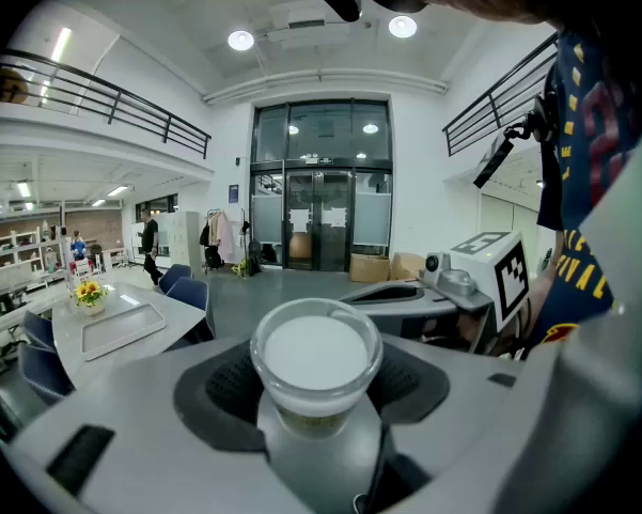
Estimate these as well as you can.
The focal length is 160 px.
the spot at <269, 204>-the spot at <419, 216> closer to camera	the spot at <419, 216>
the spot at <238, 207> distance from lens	3.6 m
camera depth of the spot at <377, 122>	3.3 m
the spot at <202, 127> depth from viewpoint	2.9 m
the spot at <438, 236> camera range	3.3 m
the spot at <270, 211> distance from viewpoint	3.8 m
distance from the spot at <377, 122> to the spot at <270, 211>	3.6 m
